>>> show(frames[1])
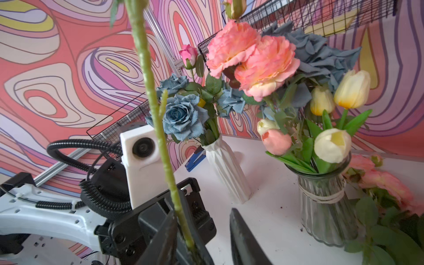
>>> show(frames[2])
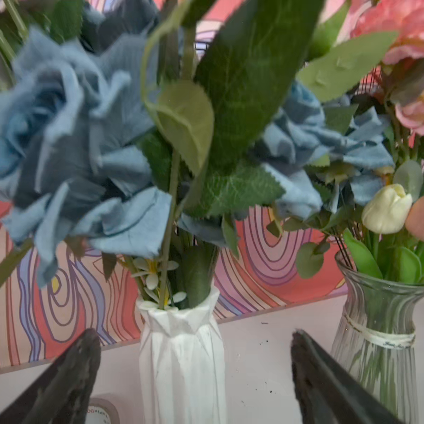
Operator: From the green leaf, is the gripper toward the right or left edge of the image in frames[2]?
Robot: left
